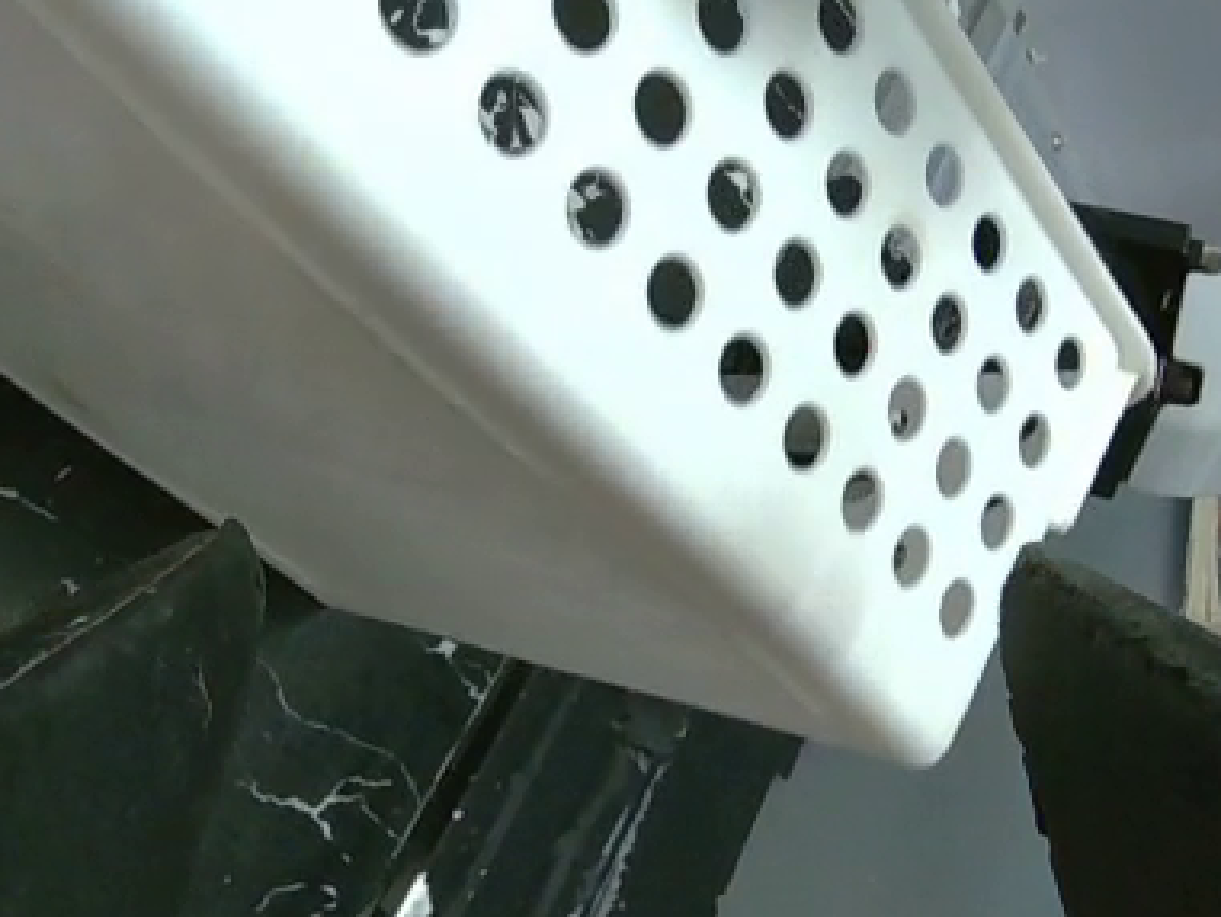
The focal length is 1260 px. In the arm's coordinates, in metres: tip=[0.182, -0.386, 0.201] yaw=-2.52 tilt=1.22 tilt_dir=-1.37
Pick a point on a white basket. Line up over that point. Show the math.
White basket: at (222, 177)
Where the gripper would land: (9, 587)
Error right in the image ≈ -0.051 m (measured parallel to the ground, though from here the point appears right of the landing spot)
Error up in the image ≈ 0.037 m
Image right, in the arm's axes = (cos(yaw), sin(yaw)) = (cos(-2.52), sin(-2.52)) = (-0.813, -0.582)
Image up, in the arm's axes = (-sin(yaw), cos(yaw)) = (0.582, -0.813)
Move = error right * image right + error up * image up = -0.051 * (-0.813, -0.582) + 0.037 * (0.582, -0.813) = (0.063, 0.000) m
Goal = tip + move = (0.182, -0.386) + (0.063, 0.000) = (0.245, -0.386) m
Length of the move = sqrt(0.063^2 + 0.000^2) = 0.063 m
Lined up before the move (within 0.02 m)? 0.063 >= 0.02, so no
